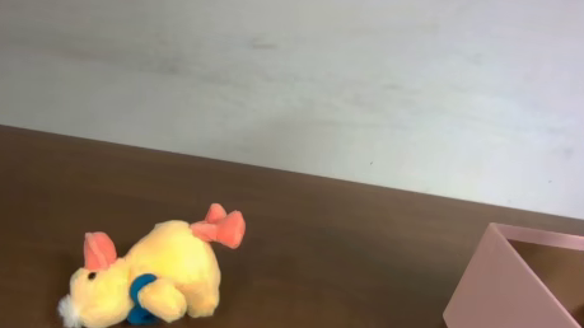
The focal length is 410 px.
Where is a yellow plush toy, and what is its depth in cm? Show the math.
Position in the image: (149, 286)
Opposite edges: (144, 237), (164, 320)
Size in the image = sqrt((164 - 144)^2 + (320 - 237)^2) = 85 px
True size ≈ 6.6 cm
Depth = focal length * true size / size in the image = 410 * 6.6 / 85 = 31.8 cm
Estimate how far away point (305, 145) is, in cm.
59.6
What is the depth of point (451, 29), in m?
0.509
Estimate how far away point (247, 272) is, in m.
0.397
